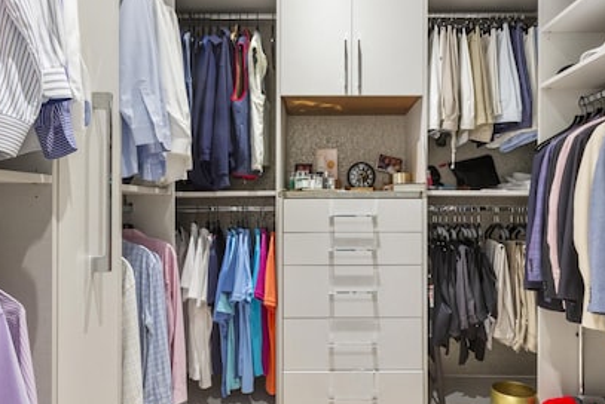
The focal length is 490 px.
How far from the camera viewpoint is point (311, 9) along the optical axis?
232 cm

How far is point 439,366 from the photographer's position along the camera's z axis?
2.33 meters

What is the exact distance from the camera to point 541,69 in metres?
2.24

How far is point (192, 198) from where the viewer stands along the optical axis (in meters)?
2.56

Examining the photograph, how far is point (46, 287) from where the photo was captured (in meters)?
1.09

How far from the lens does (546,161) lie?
1981 millimetres

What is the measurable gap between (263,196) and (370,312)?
2.69 feet

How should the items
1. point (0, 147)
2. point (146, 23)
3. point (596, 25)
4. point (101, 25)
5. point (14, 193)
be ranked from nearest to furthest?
point (0, 147), point (14, 193), point (101, 25), point (146, 23), point (596, 25)

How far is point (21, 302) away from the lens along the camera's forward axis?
108 centimetres

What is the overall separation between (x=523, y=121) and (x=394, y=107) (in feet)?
2.08

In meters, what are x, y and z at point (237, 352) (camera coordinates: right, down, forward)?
(-0.31, 0.73, 2.35)

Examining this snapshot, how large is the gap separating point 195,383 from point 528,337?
5.59 feet

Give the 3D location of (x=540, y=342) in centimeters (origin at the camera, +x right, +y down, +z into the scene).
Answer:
(107, 63, 216)

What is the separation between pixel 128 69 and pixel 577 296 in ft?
5.63

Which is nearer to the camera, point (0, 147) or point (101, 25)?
point (0, 147)

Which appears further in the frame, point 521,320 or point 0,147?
point 521,320

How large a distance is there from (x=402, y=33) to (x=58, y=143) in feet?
5.75

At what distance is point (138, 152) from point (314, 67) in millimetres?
961

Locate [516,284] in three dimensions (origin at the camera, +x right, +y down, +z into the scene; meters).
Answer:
(1.03, 0.40, 2.32)

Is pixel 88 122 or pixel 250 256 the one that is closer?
pixel 88 122

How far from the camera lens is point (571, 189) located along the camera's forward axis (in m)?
1.76

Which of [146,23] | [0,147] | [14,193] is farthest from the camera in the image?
[146,23]

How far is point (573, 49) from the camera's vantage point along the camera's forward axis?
7.34 feet
